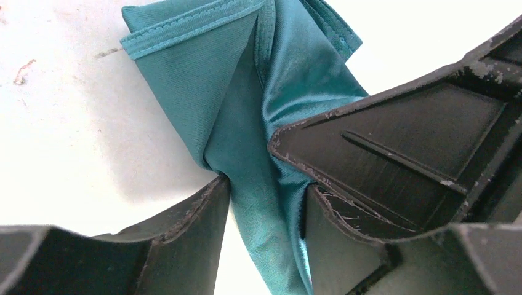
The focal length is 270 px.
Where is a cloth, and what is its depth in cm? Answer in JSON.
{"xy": [240, 59], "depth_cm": 13.2}
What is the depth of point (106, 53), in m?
0.113
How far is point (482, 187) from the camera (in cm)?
7.9
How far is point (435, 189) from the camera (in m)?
0.094
